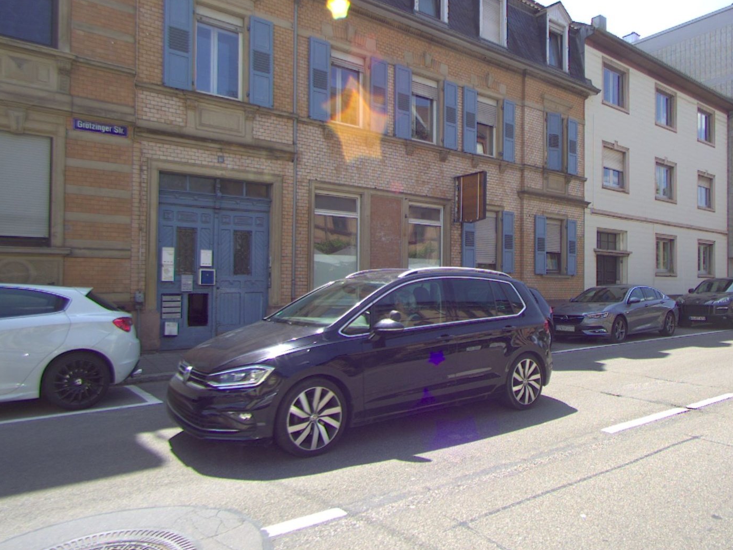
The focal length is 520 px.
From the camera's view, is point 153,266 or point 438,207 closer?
point 153,266

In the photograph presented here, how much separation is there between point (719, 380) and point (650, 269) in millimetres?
15218

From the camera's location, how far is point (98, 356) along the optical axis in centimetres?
658

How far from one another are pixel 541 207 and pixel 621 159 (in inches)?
219

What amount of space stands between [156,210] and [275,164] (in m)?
2.59

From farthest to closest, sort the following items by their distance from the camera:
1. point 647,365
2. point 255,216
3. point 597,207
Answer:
point 597,207 > point 255,216 > point 647,365

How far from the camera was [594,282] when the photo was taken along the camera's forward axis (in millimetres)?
17951

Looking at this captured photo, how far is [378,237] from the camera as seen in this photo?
13.3 m

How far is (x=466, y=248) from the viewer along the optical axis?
14.9 meters

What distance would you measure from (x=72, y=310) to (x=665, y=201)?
871 inches

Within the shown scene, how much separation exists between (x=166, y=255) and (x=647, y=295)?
12.0m

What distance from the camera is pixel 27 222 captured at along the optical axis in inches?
372

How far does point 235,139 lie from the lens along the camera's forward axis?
36.1 feet

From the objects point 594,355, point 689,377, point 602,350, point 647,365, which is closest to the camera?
point 689,377

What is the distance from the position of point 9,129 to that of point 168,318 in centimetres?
402

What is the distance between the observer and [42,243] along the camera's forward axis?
367 inches

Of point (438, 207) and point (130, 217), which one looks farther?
point (438, 207)

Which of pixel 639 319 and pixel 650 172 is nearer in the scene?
pixel 639 319

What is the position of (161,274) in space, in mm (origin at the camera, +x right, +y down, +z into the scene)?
(-3958, -22, 10589)

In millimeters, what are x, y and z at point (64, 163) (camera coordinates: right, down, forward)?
(-5205, -1861, 9557)

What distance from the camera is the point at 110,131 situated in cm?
991

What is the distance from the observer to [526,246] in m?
16.2

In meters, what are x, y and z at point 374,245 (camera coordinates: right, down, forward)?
(0.24, -0.72, 13.23)
